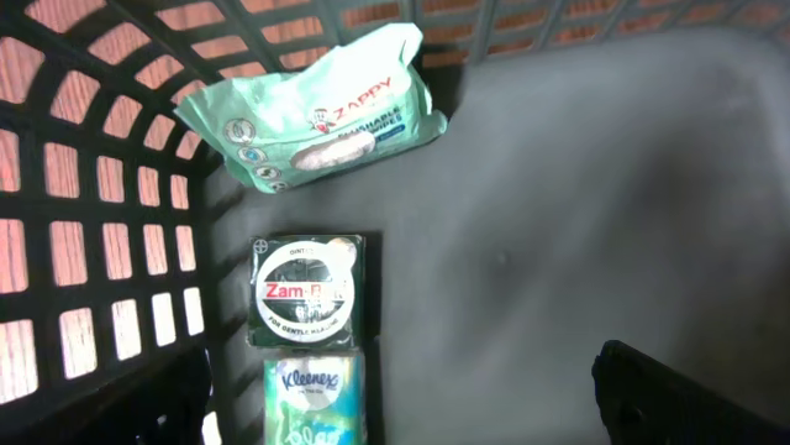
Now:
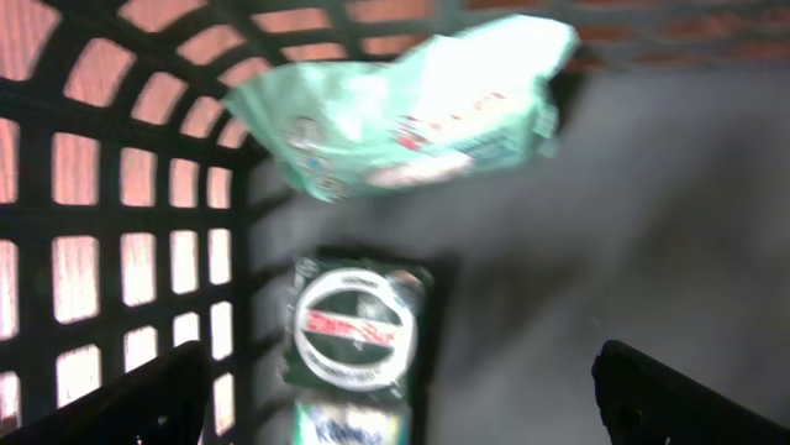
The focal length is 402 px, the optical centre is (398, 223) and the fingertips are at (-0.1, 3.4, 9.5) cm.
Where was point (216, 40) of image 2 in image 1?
[164, 68]
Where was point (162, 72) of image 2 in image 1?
[124, 96]
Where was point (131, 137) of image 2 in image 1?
[104, 148]
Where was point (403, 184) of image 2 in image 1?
[325, 165]
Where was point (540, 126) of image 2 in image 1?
[421, 104]
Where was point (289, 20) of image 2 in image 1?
[218, 46]
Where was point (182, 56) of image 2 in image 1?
[138, 82]
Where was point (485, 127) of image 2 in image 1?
[377, 108]
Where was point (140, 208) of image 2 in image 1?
[114, 203]
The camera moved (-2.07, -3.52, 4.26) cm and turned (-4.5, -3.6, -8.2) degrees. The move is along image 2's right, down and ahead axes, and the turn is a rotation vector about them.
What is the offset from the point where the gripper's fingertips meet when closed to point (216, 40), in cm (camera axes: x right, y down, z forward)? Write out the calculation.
Same point in image 1: (164, 68)
Lens distortion: small
With the camera's turn undone = (164, 68) rotated by (4.5, 3.6, 8.2) degrees = (215, 6)
Shift in y = 6 - 40 = -34 px
Pixels from centre = 6 - 223 = -217 px
Depth = (focal length * move down - pixels from centre * move ahead) / shift = (402 * (-3.52) - (-217) * 4.26) / (-34) = (-1415.04 - (-924.42)) / (-34) = -490.62 / (-34) = 14.4 cm
Right of the camera = (x - centre x) * depth / focal length = (216 - 398) * 14.4 / 402 = -6.5 cm
Down from the camera = (y - centre y) * depth / focal length = (40 - 223) * 14.4 / 402 = -6.6 cm
Offset = (right, down, depth) - fingertips = (-6.5, -6.6, 14.4) - (-0.1, 3.4, 9.5) = (-6.4, -10.0, 4.9) cm
Between the fingers? no
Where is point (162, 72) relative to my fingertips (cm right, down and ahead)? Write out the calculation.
Same point in image 1: (124, 96)
Lens distortion: small
With the camera's turn undone = (124, 96) rotated by (4.5, 3.6, 8.2) degrees = (174, 30)
Shift in y = 30 - 72 = -42 px
Pixels from centre = 30 - 223 = -193 px
Depth = (focal length * move down - pixels from centre * move ahead) / shift = (402 * (-3.52) - (-193) * 4.26) / (-42) = (-1415.04 - (-822.18)) / (-42) = -592.86 / (-42) = 14.1 cm
Right of the camera = (x - centre x) * depth / focal length = (162 - 398) * 14.1 / 402 = -8.3 cm
Down from the camera = (y - centre y) * depth / focal length = (72 - 223) * 14.1 / 402 = -5.3 cm
Offset = (right, down, depth) - fingertips = (-8.3, -5.3, 14.1) - (-0.1, 3.4, 9.5) = (-8.2, -8.7, 4.6) cm
Between the fingers? no
